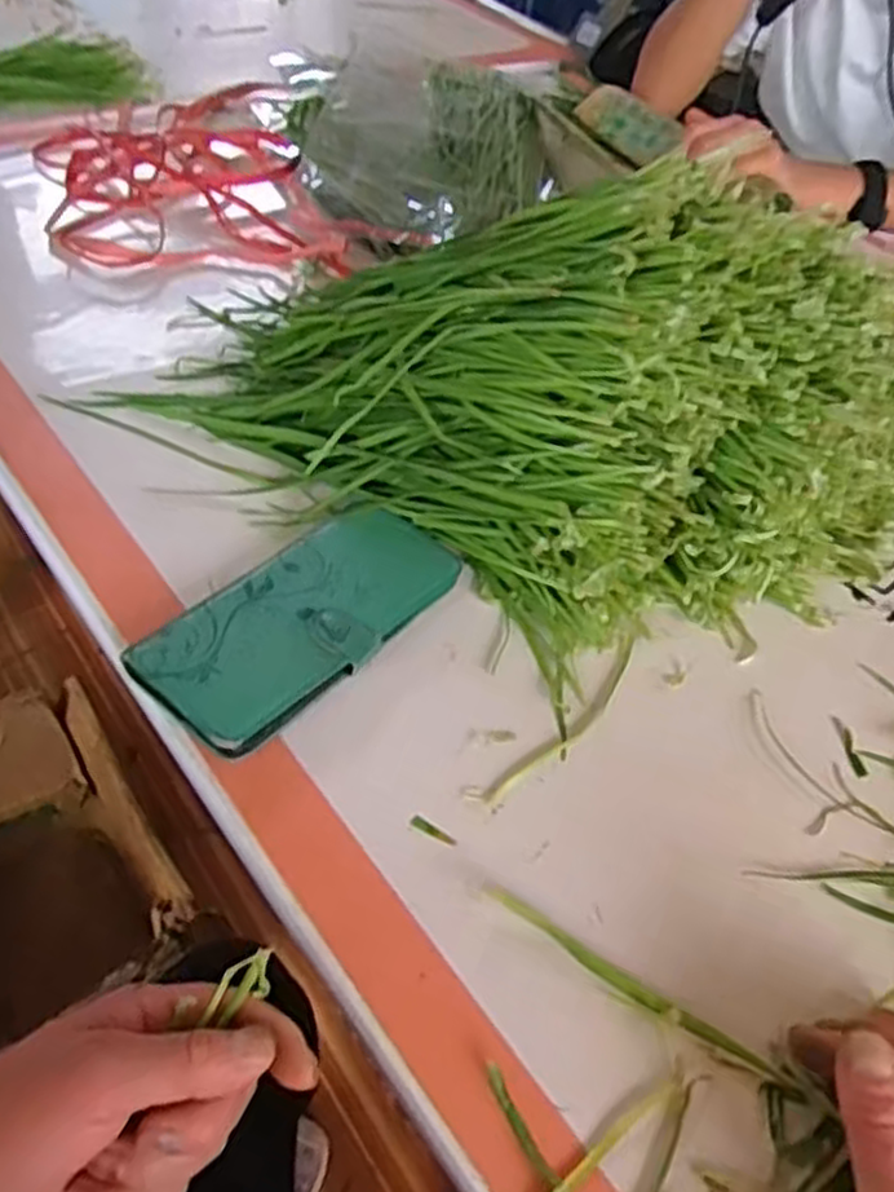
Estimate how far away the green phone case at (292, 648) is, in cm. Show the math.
Edge pixels: (171, 712), (433, 538)
True size ≈ 15.7 cm
Size in pixels = √((433 − 171)² + (712 − 538)²) = 315 px
Focal length ≈ 900 px
Distance = focal length × true size / size in pixels = 900 × 15.7 / 315 = 44.9 cm
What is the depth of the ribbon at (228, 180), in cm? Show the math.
Edge pixels: (46, 232), (427, 237)
True size ≈ 31.5 cm
Size in pixels = √((427 − 46)² + (237 − 232)²) = 381 px
Distance = focal length × true size / size in pixels = 900 × 31.5 / 381 = 74.4 cm
